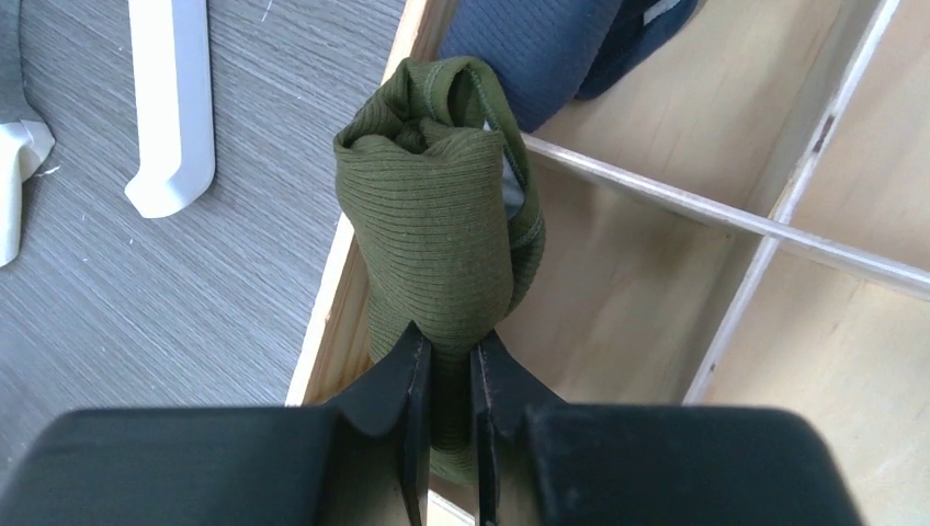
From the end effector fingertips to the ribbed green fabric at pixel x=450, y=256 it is 0.05 m.
